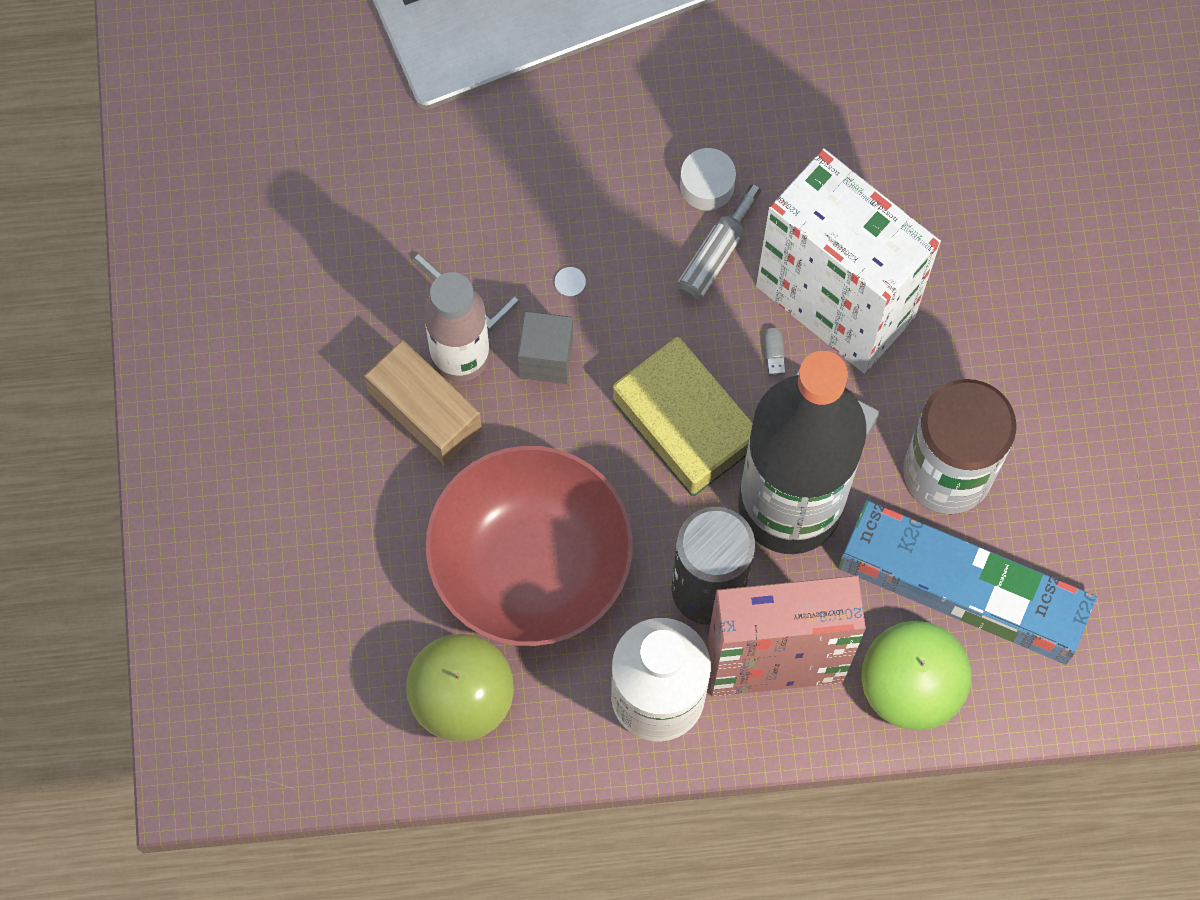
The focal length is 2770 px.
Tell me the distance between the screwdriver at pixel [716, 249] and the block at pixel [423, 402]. 0.25 meters.
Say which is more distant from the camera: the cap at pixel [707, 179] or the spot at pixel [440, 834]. The spot at pixel [440, 834].
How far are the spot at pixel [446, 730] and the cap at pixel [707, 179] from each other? 0.46 meters.
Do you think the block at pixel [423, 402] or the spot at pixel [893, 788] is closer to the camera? The block at pixel [423, 402].
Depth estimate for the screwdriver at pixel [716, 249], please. 2.06 meters.
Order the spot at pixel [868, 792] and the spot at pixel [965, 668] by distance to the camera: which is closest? The spot at pixel [965, 668].
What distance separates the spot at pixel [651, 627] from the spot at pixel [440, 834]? 0.74 meters.
